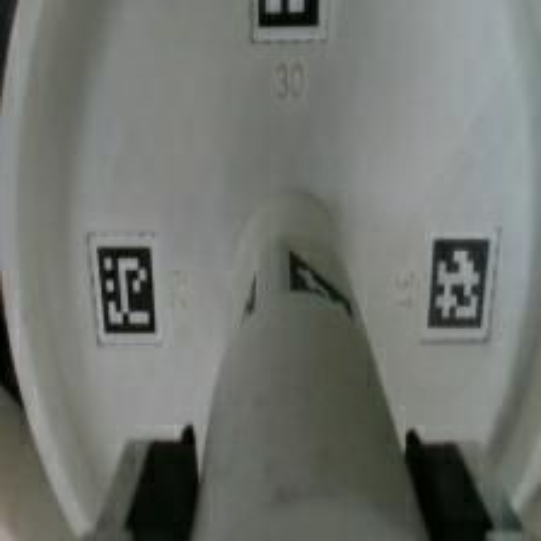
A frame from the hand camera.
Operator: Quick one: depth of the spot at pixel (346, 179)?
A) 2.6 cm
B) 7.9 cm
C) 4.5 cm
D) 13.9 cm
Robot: D)
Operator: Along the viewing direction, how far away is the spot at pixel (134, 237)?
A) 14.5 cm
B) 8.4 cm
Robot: A)
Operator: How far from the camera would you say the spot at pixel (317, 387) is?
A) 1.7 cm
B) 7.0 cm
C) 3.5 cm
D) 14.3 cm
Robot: B)
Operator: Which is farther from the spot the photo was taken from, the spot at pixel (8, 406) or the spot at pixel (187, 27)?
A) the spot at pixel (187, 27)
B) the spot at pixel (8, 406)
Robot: B)
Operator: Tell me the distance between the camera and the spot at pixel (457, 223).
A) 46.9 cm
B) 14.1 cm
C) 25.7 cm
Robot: B)
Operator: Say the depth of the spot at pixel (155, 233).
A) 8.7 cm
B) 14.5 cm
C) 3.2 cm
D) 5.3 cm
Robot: B)
